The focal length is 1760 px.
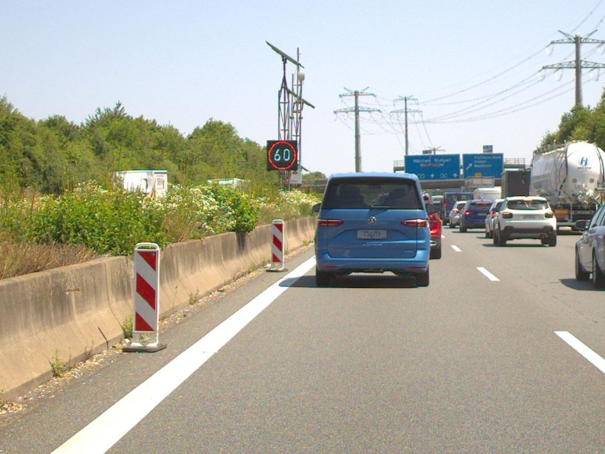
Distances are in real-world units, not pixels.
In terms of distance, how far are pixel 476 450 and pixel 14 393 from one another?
350 cm

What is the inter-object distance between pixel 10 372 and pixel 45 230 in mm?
5028

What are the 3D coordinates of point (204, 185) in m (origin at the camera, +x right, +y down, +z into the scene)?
(-1.54, -0.65, 27.60)

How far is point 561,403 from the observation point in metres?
12.9

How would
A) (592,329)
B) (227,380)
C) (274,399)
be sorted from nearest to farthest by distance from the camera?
(274,399) < (227,380) < (592,329)

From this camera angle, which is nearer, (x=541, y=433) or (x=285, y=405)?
(x=541, y=433)

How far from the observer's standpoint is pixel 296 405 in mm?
12531

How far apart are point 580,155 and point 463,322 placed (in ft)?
168

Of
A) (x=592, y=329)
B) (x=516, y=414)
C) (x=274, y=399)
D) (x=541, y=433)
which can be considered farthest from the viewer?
(x=592, y=329)

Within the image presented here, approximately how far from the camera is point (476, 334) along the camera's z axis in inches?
746

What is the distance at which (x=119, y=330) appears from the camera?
55.9ft

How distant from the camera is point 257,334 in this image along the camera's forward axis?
61.6ft

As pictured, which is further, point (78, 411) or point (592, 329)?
point (592, 329)

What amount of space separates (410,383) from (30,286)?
10.2 feet

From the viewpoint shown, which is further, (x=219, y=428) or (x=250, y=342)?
(x=250, y=342)

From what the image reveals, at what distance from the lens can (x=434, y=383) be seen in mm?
14083

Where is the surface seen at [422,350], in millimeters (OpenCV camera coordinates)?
(1161, 1185, 16965)

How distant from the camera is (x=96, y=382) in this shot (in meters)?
14.0

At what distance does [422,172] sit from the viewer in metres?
28.7

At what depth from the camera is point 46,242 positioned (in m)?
17.4

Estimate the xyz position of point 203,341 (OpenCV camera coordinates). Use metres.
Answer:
(-1.00, 1.16, 17.96)

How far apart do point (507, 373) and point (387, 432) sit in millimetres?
3940

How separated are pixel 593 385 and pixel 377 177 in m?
14.5
